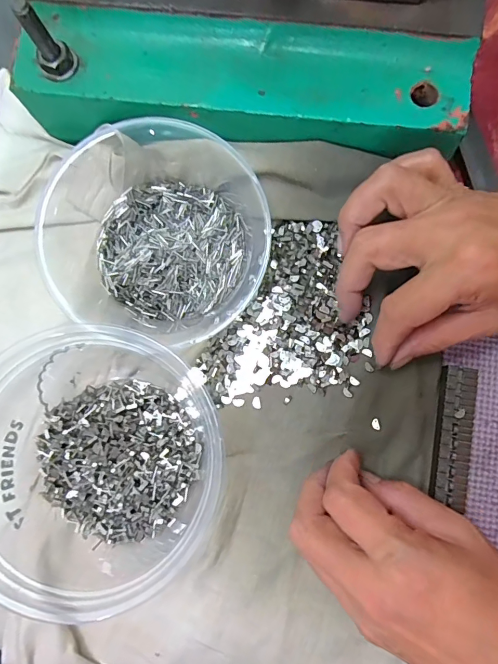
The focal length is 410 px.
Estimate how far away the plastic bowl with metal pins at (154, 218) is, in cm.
24.9
